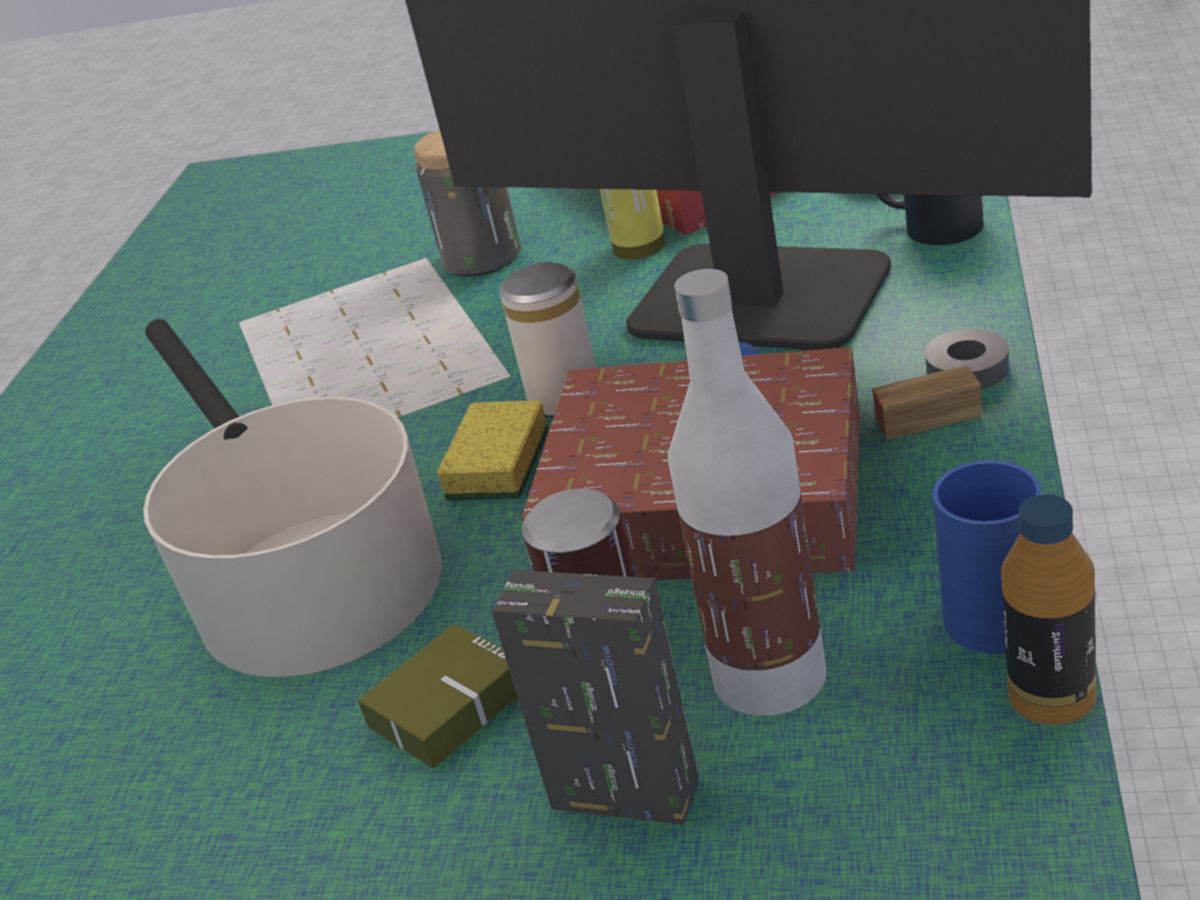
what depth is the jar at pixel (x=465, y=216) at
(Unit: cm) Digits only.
154
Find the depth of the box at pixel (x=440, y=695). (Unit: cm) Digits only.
102
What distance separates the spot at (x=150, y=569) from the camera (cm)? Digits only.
126
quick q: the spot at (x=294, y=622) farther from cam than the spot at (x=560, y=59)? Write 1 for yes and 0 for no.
0
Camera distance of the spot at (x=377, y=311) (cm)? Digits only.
156
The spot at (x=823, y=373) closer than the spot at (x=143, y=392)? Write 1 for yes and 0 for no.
1
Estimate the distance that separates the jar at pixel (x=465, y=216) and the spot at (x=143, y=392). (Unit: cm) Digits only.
37
